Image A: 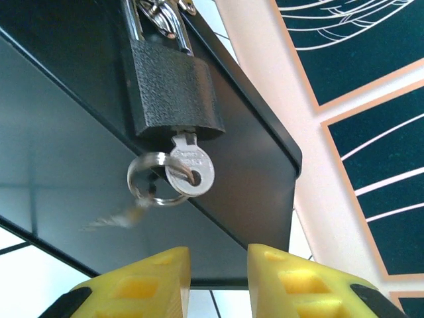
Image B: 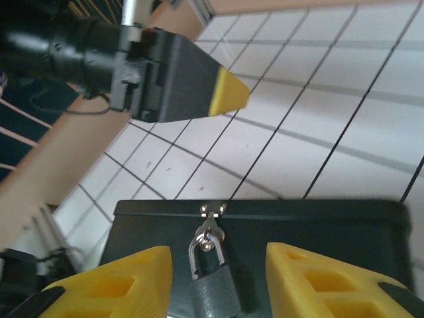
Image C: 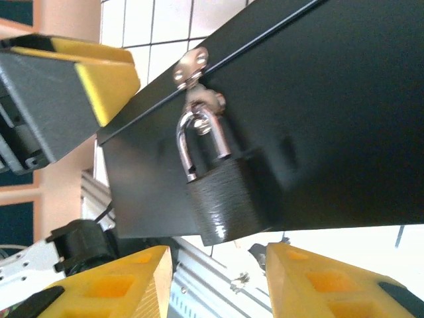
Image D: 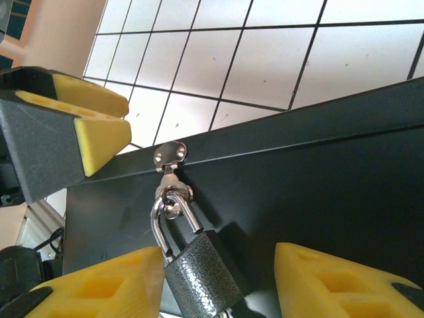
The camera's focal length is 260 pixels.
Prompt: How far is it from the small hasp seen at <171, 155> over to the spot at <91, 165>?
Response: 52 millimeters

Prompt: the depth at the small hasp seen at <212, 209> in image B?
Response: 201 millimeters

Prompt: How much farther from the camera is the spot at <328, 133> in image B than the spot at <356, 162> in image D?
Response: 299 millimeters

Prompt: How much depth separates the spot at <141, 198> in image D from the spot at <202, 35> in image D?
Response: 245 millimeters

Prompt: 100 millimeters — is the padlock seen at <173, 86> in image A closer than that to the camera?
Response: Yep

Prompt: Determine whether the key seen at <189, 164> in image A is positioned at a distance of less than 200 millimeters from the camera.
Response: Yep

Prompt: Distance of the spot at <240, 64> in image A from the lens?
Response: 622 millimeters

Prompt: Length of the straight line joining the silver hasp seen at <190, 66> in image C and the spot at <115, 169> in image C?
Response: 98 millimeters

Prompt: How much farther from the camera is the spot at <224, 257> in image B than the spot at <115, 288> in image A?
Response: 110 millimeters

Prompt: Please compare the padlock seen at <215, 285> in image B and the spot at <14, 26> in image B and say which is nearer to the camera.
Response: The padlock seen at <215, 285> in image B

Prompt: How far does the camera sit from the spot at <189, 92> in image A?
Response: 89 millimeters

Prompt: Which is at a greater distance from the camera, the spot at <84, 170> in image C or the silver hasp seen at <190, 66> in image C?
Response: The spot at <84, 170> in image C

